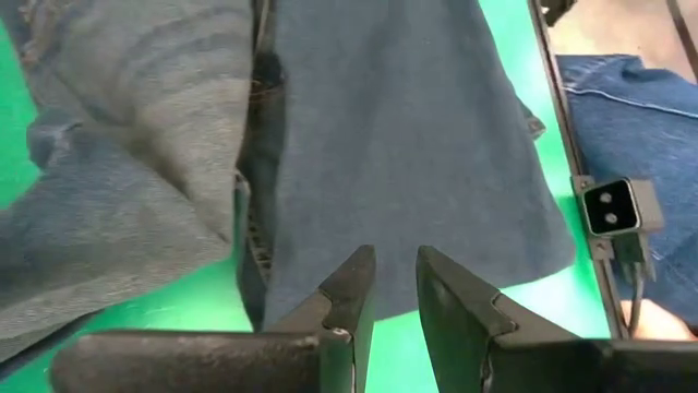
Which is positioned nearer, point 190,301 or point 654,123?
point 190,301

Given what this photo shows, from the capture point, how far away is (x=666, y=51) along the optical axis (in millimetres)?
1701

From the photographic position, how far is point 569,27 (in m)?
1.602

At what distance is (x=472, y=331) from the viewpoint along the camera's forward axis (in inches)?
2.47

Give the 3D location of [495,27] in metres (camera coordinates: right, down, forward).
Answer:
(0.152, -0.182, 0.370)

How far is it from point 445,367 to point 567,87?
0.384 meters

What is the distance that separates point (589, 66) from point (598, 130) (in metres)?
0.082

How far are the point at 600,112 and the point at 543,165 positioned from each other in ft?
0.275

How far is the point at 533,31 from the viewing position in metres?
0.380

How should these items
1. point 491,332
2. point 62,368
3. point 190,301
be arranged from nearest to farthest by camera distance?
point 62,368 < point 491,332 < point 190,301

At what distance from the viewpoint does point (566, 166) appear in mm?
338

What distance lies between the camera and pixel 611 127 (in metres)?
0.336

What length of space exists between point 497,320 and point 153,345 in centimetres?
5.3

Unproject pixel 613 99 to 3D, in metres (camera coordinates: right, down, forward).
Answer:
(0.260, -0.099, 0.347)

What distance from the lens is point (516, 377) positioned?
0.159 feet

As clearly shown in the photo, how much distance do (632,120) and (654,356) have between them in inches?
15.45

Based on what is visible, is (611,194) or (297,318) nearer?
(297,318)

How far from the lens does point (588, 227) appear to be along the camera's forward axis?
0.312 meters

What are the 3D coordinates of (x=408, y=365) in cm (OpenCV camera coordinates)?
(4.2, 12.1, 25.9)

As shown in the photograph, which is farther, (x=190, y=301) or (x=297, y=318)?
(x=190, y=301)

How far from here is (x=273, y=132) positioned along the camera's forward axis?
0.766 feet

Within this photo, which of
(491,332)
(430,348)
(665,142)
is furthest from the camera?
(665,142)

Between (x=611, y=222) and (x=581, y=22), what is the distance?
1803 mm
